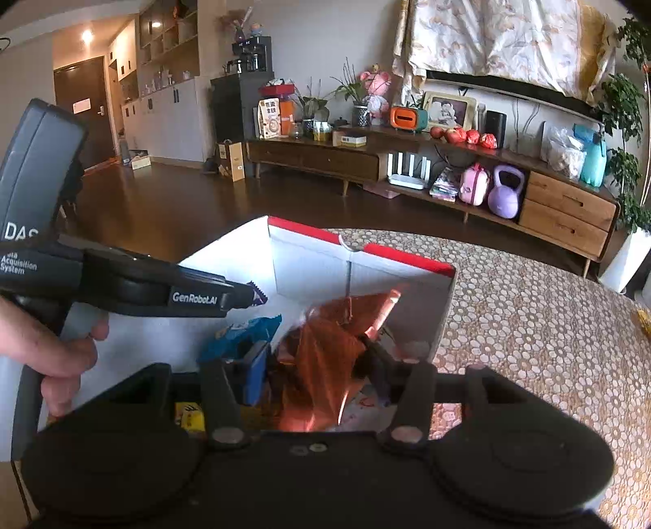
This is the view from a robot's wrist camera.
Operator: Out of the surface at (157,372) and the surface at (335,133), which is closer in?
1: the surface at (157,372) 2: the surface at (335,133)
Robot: 1: the surface at (157,372)
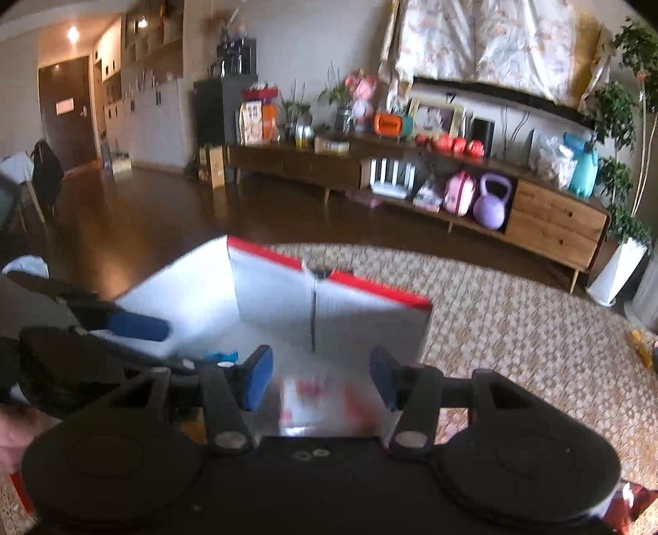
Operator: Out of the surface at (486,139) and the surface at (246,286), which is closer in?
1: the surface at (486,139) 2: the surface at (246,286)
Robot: 2: the surface at (246,286)
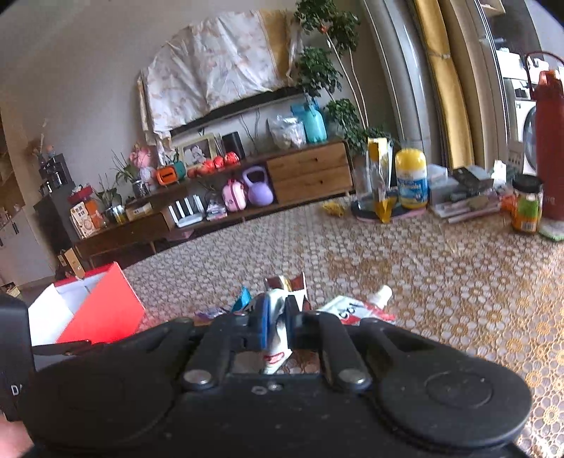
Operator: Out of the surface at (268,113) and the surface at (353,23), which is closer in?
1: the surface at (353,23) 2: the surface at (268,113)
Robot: 1: the surface at (353,23)
